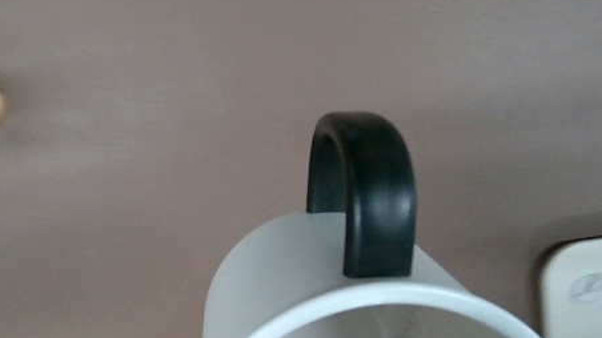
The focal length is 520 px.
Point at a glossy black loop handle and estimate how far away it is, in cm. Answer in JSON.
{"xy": [358, 170], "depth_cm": 11.6}
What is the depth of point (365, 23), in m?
0.44
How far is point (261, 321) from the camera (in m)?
0.12
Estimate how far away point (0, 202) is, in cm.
48.0
